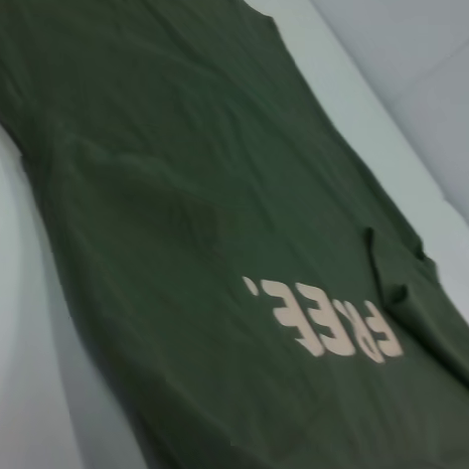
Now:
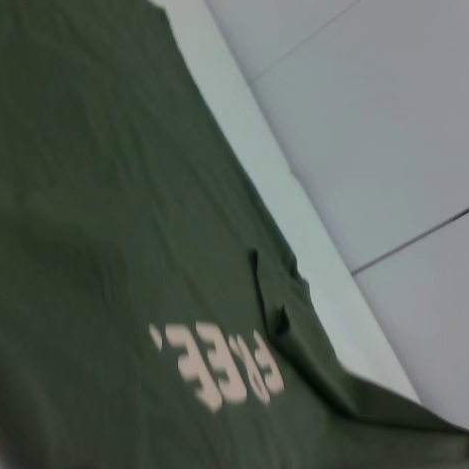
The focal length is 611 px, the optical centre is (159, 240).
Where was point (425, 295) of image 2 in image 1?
out of view
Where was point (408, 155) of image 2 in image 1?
out of view
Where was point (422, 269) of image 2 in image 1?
out of view
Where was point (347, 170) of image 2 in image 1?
out of view
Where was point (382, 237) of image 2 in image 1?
out of view
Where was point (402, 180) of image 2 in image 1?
out of view
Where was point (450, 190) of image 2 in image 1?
out of view
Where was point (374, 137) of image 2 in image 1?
out of view
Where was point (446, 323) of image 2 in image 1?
out of view
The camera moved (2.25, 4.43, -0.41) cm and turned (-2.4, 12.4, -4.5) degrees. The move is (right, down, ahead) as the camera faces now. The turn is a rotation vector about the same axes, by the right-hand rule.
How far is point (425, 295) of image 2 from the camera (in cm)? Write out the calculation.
Match in image 1: out of view, so can't triangulate
Depth ~ 88.3 cm
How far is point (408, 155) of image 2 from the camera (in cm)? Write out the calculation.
Match in image 1: out of view, so can't triangulate
Depth ~ 92.5 cm
